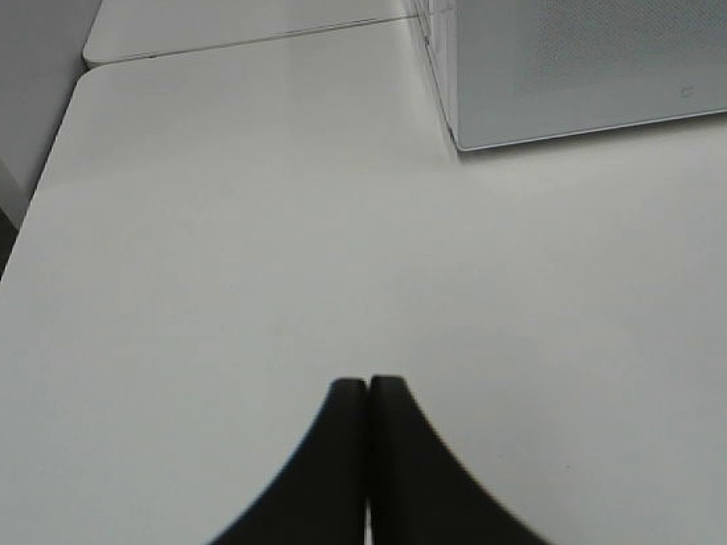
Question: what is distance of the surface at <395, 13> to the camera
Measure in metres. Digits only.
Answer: 0.706

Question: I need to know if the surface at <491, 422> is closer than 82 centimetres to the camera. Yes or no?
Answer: yes

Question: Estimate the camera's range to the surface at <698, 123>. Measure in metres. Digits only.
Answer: 0.529

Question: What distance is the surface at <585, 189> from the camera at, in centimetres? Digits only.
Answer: 49.9

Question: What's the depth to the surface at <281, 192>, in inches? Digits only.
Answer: 21.5

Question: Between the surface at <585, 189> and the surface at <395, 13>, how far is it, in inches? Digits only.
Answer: 13.0

